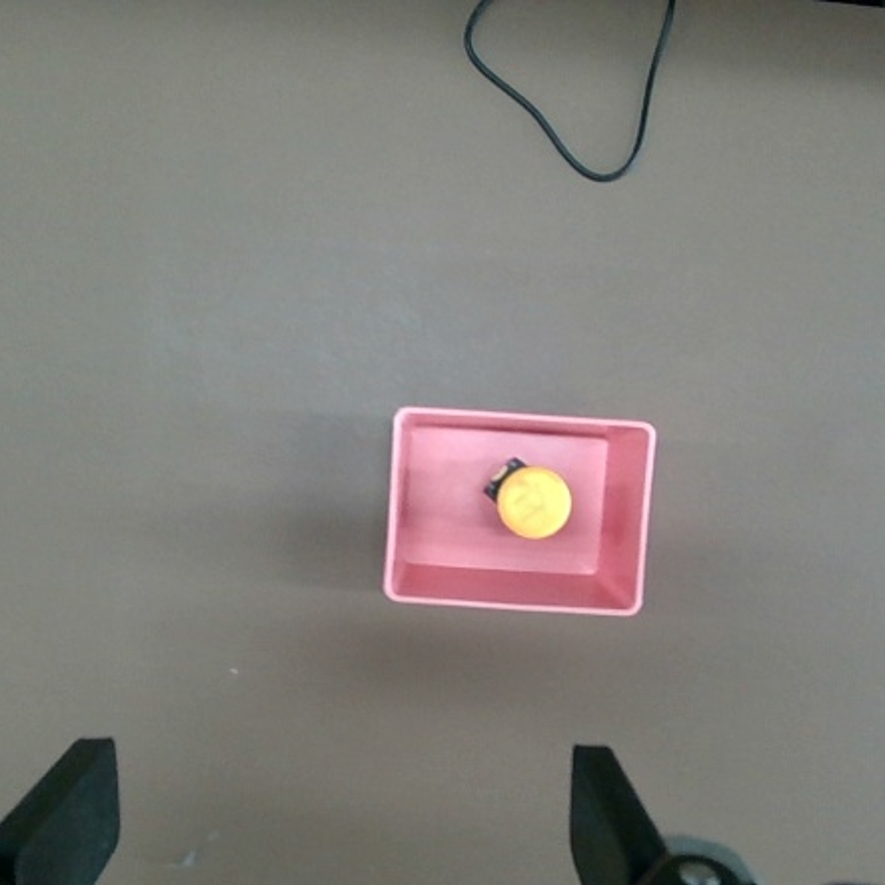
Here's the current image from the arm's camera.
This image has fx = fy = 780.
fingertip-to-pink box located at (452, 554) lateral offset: 46mm to the right
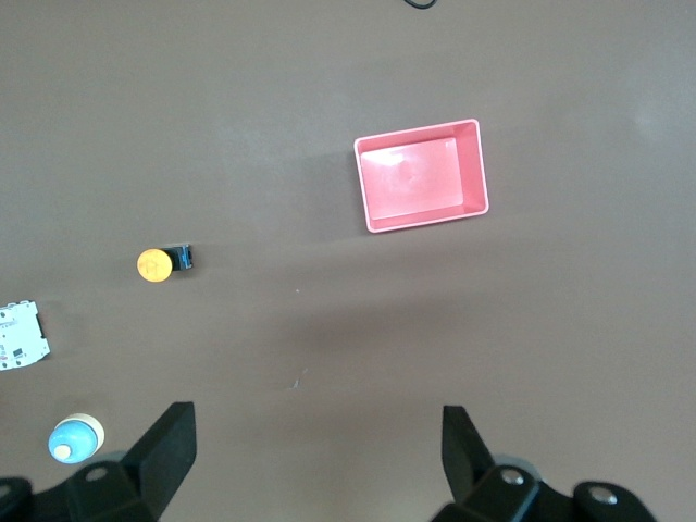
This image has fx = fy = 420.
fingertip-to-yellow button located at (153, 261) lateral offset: 212mm to the left
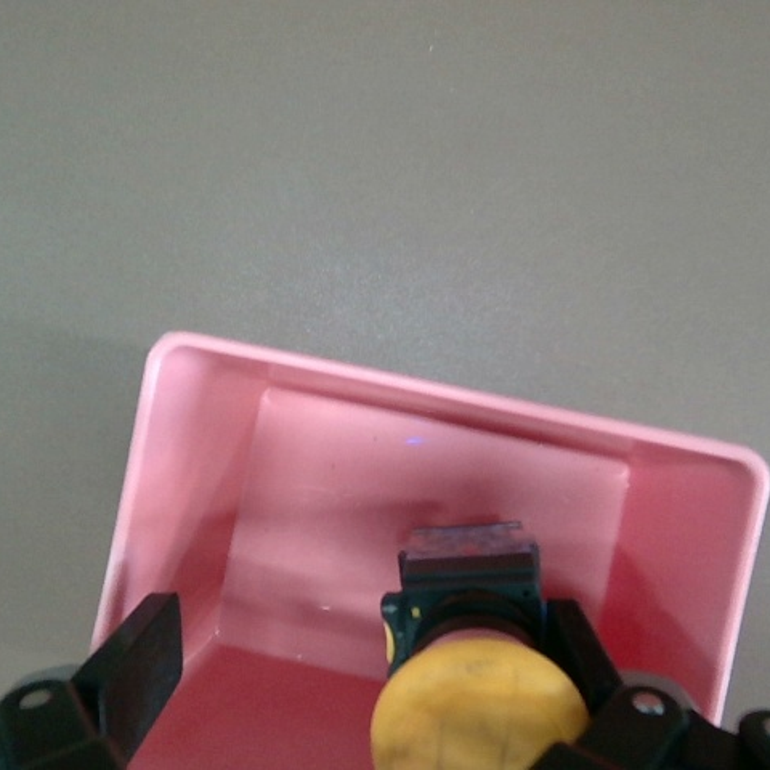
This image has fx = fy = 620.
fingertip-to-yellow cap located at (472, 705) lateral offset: 22mm to the right
